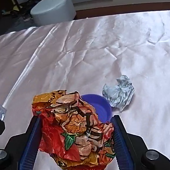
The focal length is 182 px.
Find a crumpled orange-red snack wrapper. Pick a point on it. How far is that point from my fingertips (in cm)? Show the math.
Where the fingertips would meet: at (75, 126), depth: about 12.9 cm
Crumpled orange-red snack wrapper: at (77, 133), depth: about 11.1 cm
Ahead = object depth - fingertip depth = 11.1 - 12.9 = -1.8 cm
Right of the fingertips: about 0.1 cm
Down from the fingertips: about 0.0 cm
Distance = sqrt(ahead^2 + right^2 + down^2) = sqrt((-1.8)^2 + 0.1^2 + 0.0^2) = 1.8 cm
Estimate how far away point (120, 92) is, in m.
0.27
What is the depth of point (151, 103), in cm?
25.6
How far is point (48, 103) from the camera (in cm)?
12.9
